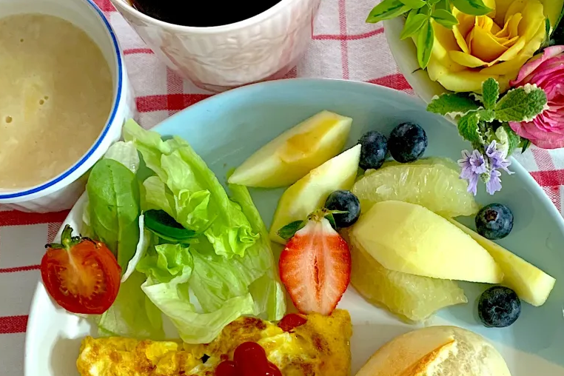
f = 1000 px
> Give me the width of the halved strawberry at (315, 267), please. Use centimetres. Answer in a sentence.
The physical width of the halved strawberry at (315, 267) comes out to 2.8 cm.
